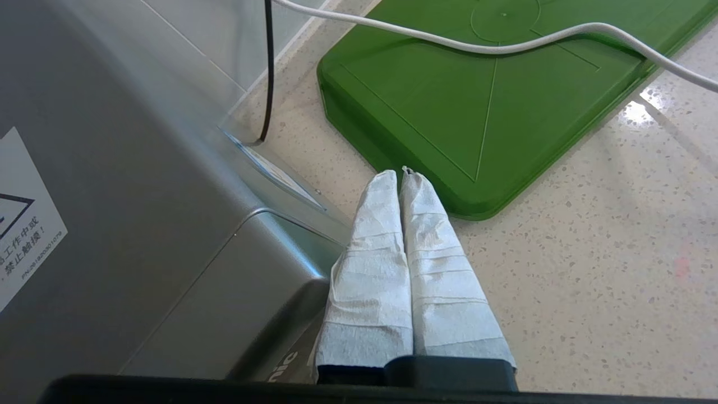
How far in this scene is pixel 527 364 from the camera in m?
0.259
